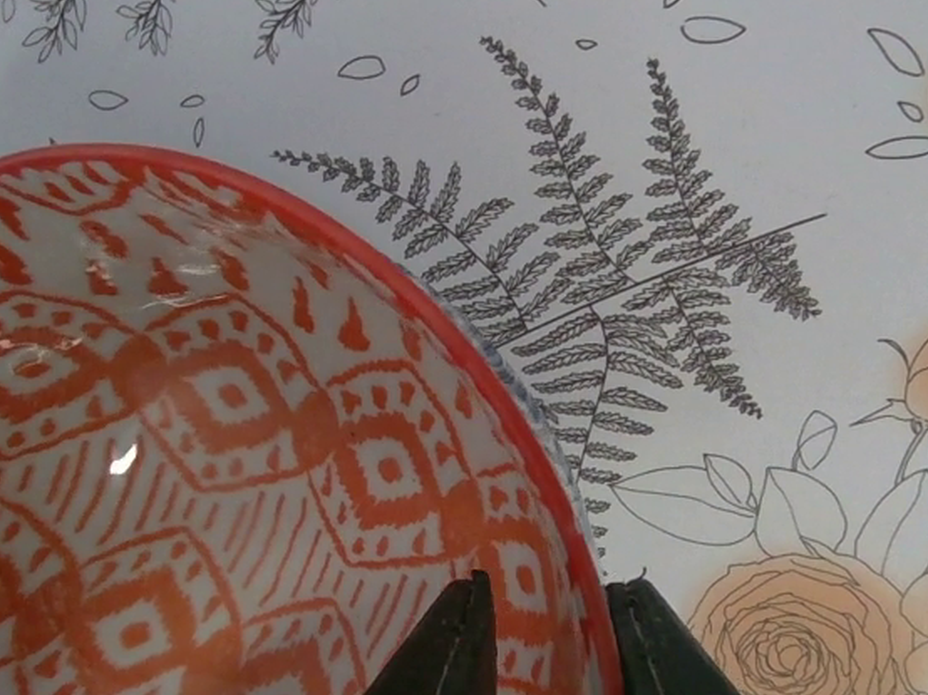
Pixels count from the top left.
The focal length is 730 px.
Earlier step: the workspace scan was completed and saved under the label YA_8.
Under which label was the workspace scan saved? YA_8
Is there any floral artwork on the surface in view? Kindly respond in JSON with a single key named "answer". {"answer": "yes"}
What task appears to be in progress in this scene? The gripper appears to be grasping or releasing a bowl by its rim.
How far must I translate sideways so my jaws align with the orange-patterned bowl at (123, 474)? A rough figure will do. left 7 centimetres
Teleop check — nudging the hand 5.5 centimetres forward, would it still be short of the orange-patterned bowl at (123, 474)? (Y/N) N
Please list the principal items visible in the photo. Patterned bowl, botanical-print surface, black gripper fingers
